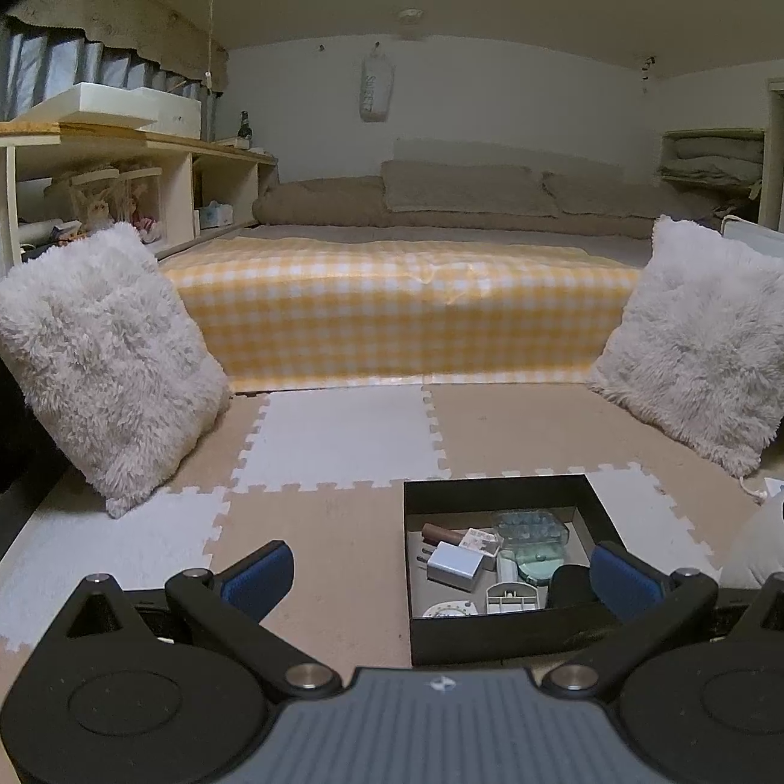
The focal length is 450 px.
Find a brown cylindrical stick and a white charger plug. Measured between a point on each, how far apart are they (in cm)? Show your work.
Brown cylindrical stick: at (443, 534), depth ≈ 46.3 cm
White charger plug: at (455, 564), depth ≈ 42.0 cm
Gap across the image ≈ 2.4 cm
Depth gap = 46.3 − 42.0 = 4.3 cm
Straight-line distance = √(gap across the image² + depth gap²) = √(2.4² + 4.3²) = 4.9 cm
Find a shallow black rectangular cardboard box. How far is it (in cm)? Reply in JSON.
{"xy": [503, 637], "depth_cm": 33.3}
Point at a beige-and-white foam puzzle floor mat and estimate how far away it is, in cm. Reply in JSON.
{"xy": [335, 435], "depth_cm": 66.9}
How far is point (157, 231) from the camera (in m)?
0.879
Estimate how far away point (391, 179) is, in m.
1.689
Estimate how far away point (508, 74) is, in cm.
162.4
